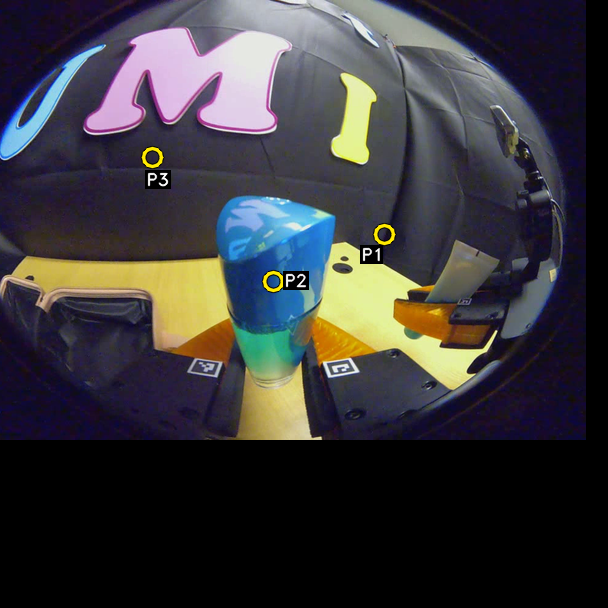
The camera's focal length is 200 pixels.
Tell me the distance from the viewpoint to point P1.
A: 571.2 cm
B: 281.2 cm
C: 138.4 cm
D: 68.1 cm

D

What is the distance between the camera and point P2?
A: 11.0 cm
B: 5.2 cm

B

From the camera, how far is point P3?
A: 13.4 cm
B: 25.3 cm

B

